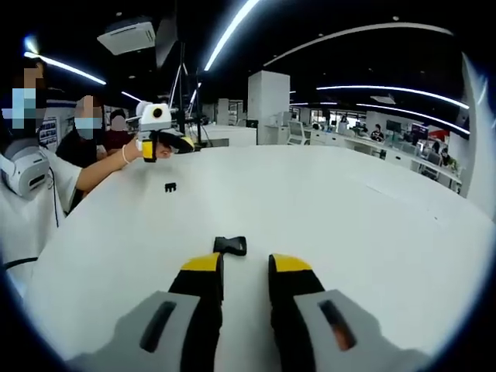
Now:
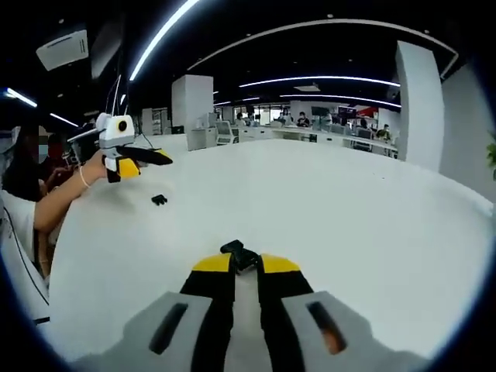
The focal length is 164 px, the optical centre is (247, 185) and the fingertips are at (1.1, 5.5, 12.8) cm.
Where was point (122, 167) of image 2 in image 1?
[144, 150]
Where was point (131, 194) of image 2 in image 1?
[154, 176]
